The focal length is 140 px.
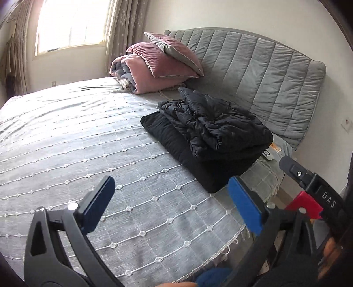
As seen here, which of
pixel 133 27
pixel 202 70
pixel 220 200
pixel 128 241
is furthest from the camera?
pixel 133 27

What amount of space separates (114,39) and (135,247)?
106.60 inches

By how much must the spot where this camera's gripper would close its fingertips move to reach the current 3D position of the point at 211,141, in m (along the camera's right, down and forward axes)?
(0.085, -0.033, 0.154)

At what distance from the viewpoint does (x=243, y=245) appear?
220mm

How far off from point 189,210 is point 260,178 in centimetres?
30.3

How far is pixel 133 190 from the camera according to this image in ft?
1.033

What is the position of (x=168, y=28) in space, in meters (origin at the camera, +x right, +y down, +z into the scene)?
(-0.053, -1.552, 1.417)

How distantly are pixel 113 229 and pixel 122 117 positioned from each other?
0.492m

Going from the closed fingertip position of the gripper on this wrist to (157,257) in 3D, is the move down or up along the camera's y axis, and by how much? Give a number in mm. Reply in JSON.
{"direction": "down", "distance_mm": 193}

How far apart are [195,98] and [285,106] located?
61.1 cm

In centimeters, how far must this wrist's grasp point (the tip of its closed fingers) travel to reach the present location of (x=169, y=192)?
22.3

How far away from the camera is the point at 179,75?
86.5cm

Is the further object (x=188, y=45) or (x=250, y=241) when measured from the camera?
(x=188, y=45)

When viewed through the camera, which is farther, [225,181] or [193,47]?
[193,47]

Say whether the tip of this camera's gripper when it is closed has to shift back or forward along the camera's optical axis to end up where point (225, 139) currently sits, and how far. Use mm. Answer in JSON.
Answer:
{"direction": "forward", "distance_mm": 145}

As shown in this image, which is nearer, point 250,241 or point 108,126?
point 250,241

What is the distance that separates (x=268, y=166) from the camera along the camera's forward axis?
454 mm

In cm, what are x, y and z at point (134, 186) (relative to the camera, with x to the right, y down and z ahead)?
(-9.5, 11.7, 32.7)

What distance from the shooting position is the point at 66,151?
13.79 inches

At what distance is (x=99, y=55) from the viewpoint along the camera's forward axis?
1931 millimetres

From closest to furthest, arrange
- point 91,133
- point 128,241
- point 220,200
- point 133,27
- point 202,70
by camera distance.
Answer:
point 128,241 → point 220,200 → point 91,133 → point 202,70 → point 133,27

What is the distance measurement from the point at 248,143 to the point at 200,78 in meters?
0.936

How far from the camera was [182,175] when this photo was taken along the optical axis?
384mm

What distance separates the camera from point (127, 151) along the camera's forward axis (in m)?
0.432

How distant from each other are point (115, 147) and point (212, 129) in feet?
1.041

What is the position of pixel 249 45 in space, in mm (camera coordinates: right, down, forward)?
(531, -652, 640)

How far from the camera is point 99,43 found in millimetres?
1791
